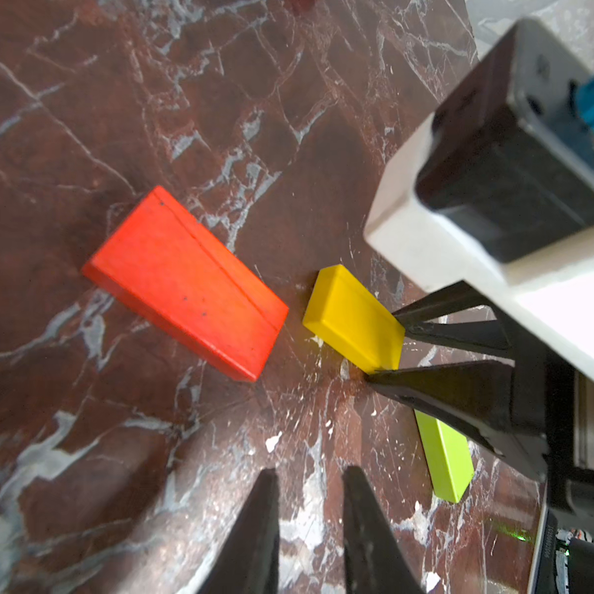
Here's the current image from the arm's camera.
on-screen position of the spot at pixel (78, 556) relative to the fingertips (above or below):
below
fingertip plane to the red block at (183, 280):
2.9 cm
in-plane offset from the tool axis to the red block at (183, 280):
3.9 cm to the left and 4.7 cm up
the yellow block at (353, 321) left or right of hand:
right
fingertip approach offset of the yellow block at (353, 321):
7.0 cm
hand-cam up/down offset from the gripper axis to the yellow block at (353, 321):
0.9 cm up
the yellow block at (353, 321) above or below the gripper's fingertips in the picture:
above
